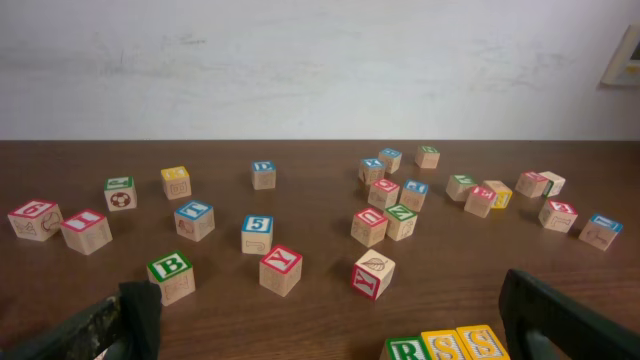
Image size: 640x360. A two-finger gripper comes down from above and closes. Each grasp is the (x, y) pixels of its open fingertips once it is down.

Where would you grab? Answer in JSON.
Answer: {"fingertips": [[247, 180], [278, 181]]}

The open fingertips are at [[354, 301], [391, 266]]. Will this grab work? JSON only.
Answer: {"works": true}

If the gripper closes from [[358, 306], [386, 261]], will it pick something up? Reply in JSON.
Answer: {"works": true}

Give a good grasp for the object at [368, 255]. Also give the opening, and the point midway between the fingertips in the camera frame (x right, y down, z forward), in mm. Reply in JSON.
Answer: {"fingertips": [[349, 267], [394, 295]], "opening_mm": 53, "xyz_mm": [51, 100, 323]}

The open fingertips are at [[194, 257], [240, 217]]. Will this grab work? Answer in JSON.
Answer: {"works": false, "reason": "misses"}

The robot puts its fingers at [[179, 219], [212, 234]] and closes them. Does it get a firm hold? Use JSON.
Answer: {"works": true}

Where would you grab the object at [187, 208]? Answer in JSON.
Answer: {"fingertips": [[169, 246], [217, 209]]}

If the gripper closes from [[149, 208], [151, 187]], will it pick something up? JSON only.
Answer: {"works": false, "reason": "misses"}

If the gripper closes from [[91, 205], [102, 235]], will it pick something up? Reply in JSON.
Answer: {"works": false, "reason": "misses"}

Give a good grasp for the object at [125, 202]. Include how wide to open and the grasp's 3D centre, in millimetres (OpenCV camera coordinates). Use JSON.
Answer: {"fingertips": [[98, 203], [146, 196]], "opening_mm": 52, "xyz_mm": [-245, 24, 401]}

